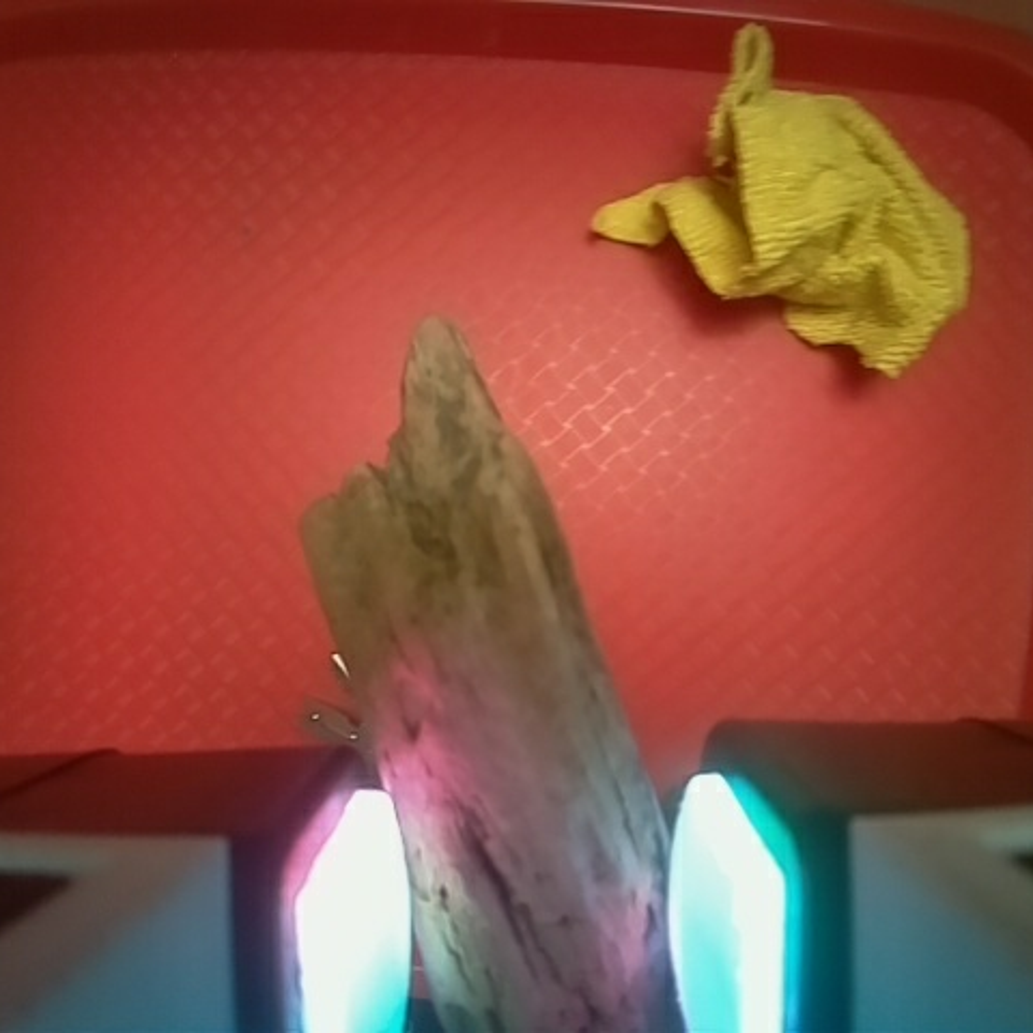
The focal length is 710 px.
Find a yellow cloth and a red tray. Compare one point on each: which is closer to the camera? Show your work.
Yellow cloth: pixel (814, 214), depth ≈ 16.3 cm
Red tray: pixel (164, 227), depth ≈ 21.4 cm
Depths: 16.3 < 21.4
Closer to the camera: yellow cloth
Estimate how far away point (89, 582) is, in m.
0.216
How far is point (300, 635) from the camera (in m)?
0.214
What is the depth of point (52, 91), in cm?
21.5
